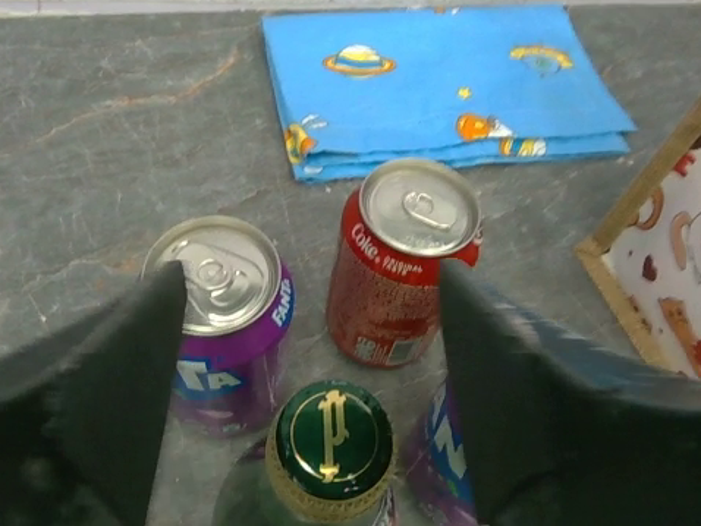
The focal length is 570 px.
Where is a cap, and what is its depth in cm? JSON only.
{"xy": [332, 449], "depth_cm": 11.6}
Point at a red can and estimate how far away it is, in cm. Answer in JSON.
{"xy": [409, 219], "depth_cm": 24.8}
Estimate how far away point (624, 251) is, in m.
0.353
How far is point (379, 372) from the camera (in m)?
0.321
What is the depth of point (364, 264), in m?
0.249
